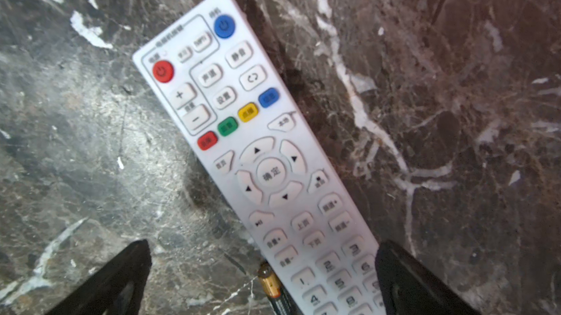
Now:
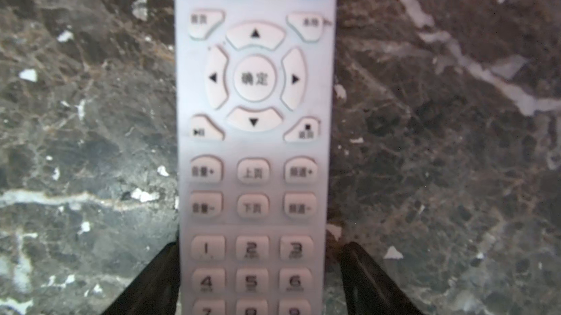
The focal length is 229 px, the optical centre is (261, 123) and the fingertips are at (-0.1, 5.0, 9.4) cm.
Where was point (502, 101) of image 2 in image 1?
[347, 104]
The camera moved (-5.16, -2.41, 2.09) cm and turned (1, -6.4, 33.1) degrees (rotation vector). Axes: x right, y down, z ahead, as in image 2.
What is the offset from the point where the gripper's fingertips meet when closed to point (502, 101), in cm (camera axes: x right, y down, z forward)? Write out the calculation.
Match in image 1: (347, 104)
Lens distortion: small
With the camera's turn undone = (347, 104) rotated by (-1, 6.4, -33.1) degrees = (351, 54)
Disparity in x = 351 - 502 = -151 px
Pixels from centre = 351 - 261 = 90 px
Depth = (focal length * move right - pixels from centre * move ahead) / disparity = (229 * (-5.16) - 90 * 2.09) / (-151) = (-1181.64 - 188.1) / (-151) = -1369.74 / (-151) = 9.1 cm
Right of the camera = (x - centre x) * depth / focal length = (502 - 261) * 9.1 / 229 = 9.6 cm
Down from the camera = (y - centre y) * depth / focal length = (101 - 123) * 9.1 / 229 = -0.9 cm
From the fingertips = (right, down, depth) - fingertips = (9.6, -0.9, 9.1) - (-0.1, 5.0, 9.4) = (9.7, -5.9, -0.3) cm
If I closed now, would that point be between the fingertips? no
